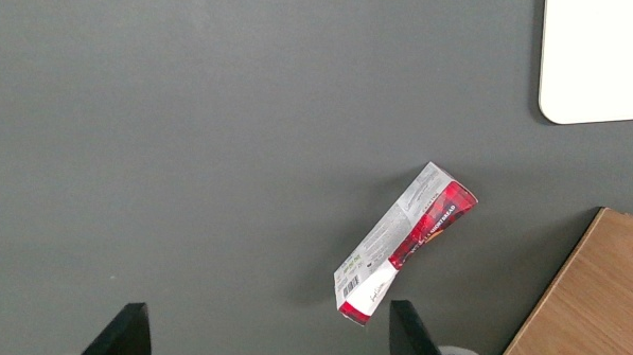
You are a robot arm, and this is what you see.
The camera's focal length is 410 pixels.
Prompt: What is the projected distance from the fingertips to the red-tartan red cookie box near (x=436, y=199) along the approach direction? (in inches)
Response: approximately 12.0 inches

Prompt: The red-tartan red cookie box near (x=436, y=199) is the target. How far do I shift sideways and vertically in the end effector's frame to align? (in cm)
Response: right by 17.3 centimetres, down by 2.8 centimetres

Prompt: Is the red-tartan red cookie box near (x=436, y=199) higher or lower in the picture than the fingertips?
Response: higher

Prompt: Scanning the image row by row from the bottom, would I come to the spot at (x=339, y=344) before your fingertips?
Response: yes

